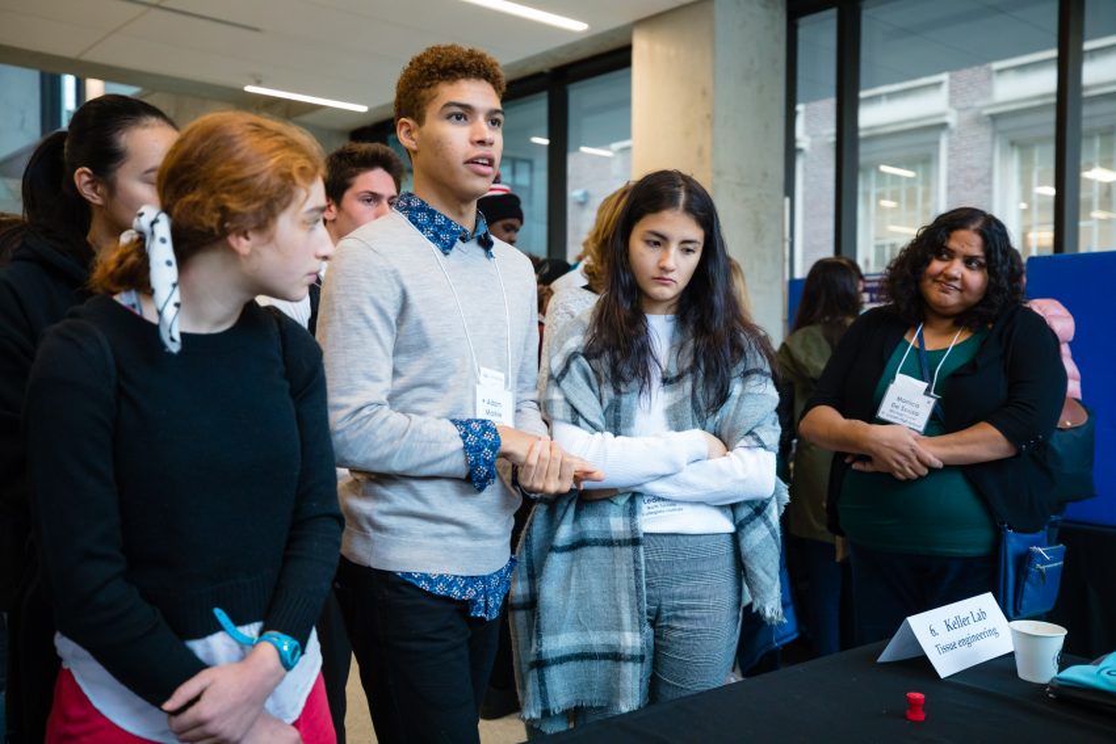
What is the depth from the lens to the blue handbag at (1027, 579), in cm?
200.2
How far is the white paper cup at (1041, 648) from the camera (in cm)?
123.3
